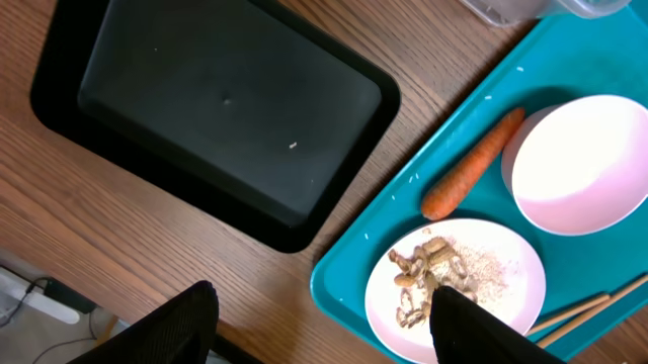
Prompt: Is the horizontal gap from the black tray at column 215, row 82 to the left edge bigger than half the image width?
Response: no

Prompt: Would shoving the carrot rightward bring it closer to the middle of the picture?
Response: no

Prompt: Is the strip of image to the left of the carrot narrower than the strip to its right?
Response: no

